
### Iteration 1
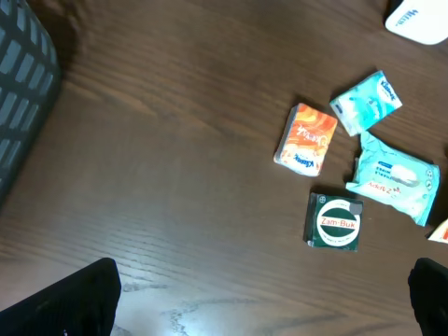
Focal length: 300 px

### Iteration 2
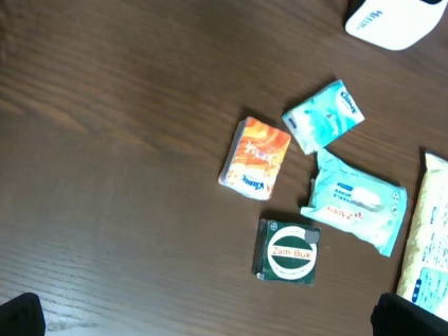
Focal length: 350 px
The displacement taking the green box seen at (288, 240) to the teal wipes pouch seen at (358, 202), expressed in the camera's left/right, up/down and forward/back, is 8 centimetres right, 4 centimetres up and 1 centimetre forward.
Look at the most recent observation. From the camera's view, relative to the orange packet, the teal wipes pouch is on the right.
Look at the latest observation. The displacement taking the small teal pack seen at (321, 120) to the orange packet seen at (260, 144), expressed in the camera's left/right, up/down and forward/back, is 7 centimetres left, 3 centimetres down and 2 centimetres back.
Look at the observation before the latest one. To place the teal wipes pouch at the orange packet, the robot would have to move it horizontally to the left in the image.
